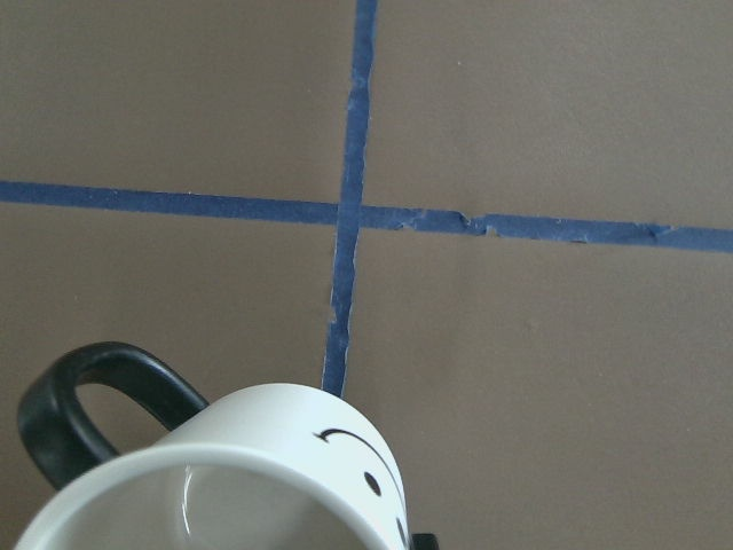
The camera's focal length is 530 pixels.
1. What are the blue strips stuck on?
The blue strips are stuck on a flat brown surface.
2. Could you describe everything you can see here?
A white mug with a black handle and black markings on its side is in the lower left, partly cut off by the bottom edge. Behind it is a plain brown surface with two strips of blue tape crossing each other. The tape is a bit ragged and torn in places.
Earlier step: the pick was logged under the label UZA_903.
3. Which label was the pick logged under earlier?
The pick was logged under the label UZA_903.
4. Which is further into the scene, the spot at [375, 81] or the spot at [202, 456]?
The spot at [375, 81]
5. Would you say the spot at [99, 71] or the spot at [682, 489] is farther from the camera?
The spot at [99, 71]
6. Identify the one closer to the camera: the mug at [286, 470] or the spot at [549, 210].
The mug at [286, 470]
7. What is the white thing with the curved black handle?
It is a mug.
